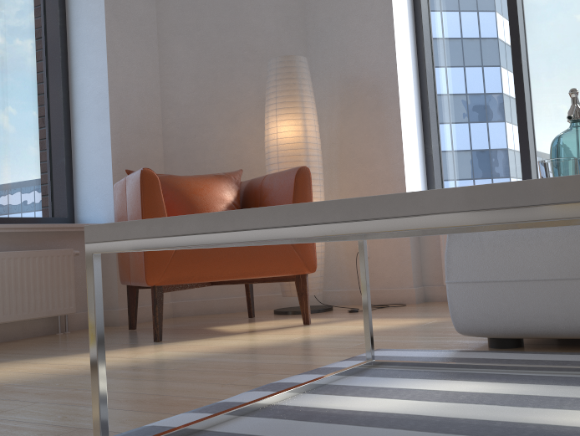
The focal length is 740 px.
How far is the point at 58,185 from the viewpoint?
4.54m

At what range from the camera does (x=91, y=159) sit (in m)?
4.46

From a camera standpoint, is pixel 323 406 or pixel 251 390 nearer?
pixel 323 406

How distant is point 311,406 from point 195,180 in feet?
7.63

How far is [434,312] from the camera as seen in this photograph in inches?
155

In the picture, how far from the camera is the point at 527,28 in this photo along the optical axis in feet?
15.2

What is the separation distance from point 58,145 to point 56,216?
44 centimetres

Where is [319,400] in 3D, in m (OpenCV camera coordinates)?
(0.07, 0.44, 1.79)

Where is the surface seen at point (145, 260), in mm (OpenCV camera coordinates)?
(-652, 191, 3342)

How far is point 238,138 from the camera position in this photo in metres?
4.85

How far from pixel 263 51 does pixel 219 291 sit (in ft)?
5.29

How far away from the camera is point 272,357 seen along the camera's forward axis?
8.70 ft

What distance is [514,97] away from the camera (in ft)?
15.4

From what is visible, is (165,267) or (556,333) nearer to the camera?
(556,333)

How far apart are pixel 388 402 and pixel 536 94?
339 centimetres

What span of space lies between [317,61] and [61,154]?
1.76m

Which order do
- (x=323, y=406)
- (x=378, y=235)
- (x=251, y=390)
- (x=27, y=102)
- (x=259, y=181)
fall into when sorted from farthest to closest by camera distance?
(x=27, y=102) → (x=259, y=181) → (x=378, y=235) → (x=251, y=390) → (x=323, y=406)

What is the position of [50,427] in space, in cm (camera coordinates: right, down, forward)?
(-56, 49, 175)

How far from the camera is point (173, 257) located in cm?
338

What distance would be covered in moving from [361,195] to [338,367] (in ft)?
8.50

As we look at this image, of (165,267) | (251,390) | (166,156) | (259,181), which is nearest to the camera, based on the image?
(251,390)

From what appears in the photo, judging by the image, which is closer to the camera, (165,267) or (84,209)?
(165,267)

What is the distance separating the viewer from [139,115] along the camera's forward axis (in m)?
4.59
